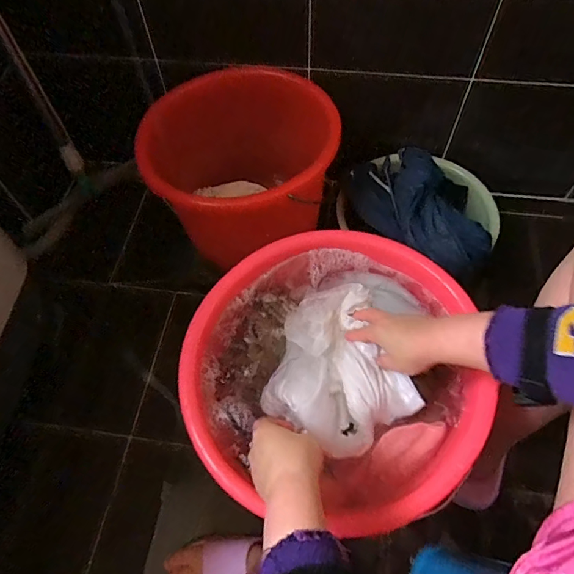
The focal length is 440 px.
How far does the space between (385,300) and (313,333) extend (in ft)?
0.380

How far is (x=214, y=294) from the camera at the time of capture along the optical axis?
0.593 metres

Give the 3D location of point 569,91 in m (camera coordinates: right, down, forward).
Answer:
(0.520, -0.359, 0.813)

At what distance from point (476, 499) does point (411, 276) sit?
389 mm

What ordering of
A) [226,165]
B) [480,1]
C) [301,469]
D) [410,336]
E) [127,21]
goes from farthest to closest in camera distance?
1. [226,165]
2. [127,21]
3. [480,1]
4. [410,336]
5. [301,469]

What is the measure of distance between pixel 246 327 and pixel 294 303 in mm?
74

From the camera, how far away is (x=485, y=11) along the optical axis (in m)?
0.748

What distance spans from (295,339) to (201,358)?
121mm

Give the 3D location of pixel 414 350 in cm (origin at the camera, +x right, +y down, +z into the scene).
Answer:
(13.0, 6.5, 45.2)

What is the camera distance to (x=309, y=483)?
36.2 cm

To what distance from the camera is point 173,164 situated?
0.991 metres

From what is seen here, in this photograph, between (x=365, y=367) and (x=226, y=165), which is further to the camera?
(x=226, y=165)

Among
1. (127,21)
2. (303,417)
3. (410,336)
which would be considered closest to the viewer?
(410,336)

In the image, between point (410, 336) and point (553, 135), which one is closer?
point (410, 336)

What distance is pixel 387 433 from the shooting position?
0.519 m

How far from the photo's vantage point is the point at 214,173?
3.387 feet

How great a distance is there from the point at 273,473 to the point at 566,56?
0.863 meters

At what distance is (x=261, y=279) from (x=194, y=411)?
0.197m

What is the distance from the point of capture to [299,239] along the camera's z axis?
2.022 ft

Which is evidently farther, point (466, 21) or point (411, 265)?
point (466, 21)

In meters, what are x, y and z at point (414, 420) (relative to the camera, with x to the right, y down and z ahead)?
(0.151, 0.158, 0.524)

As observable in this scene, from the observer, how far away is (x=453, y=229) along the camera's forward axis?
757mm

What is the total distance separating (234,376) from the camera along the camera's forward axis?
541mm
